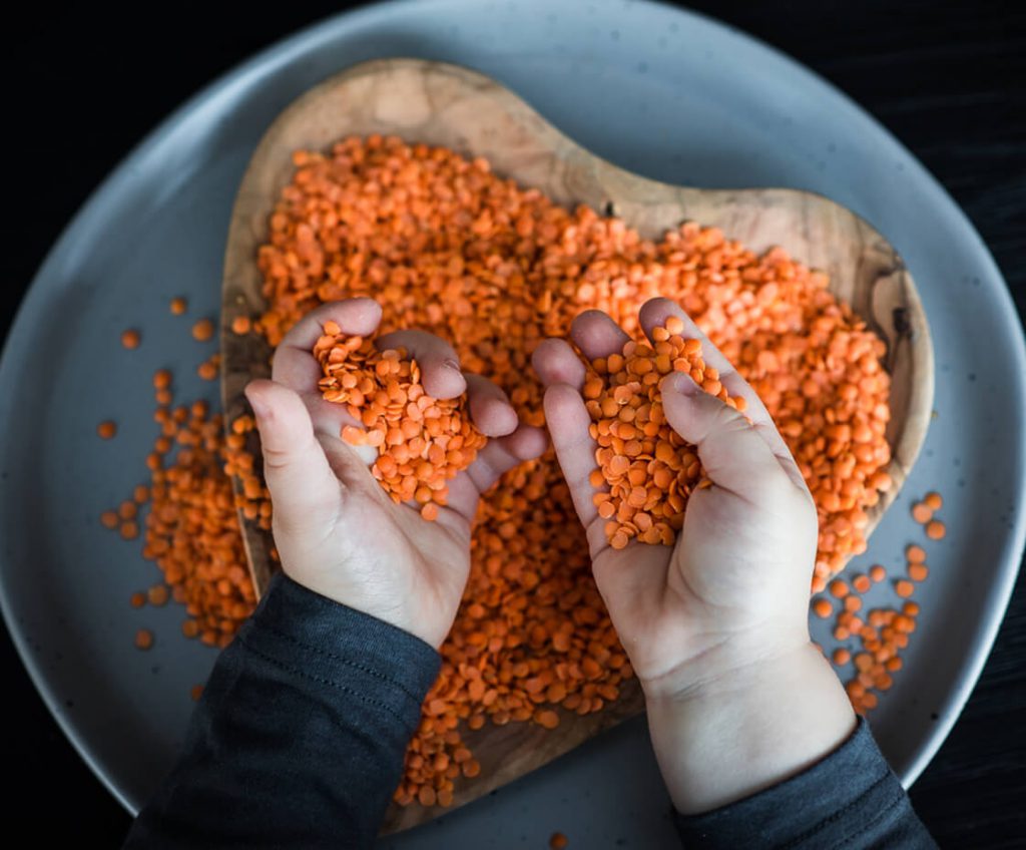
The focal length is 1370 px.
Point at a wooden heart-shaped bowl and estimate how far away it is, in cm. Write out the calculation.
Location: (565, 182)
Edges: (258, 158), (923, 429)
Size in pixels = √((923 - 258)² + (429 - 158)²) = 718 px
Physical size ≈ 17.3 cm
Depth = focal length · physical size / size in pixels = 1370 · 17.3 / 718 = 33.0 cm
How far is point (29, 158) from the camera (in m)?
0.379
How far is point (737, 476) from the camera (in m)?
0.269
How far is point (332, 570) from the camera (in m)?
0.284
